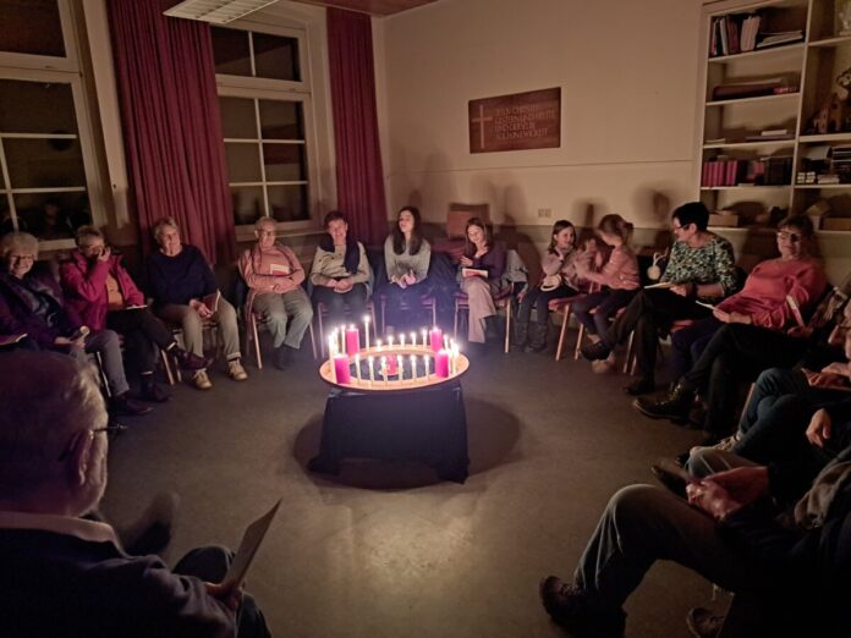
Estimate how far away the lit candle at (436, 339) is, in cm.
351.3
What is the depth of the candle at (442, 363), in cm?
301.9
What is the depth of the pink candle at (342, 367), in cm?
300.5
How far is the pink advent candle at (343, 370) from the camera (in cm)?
300.5
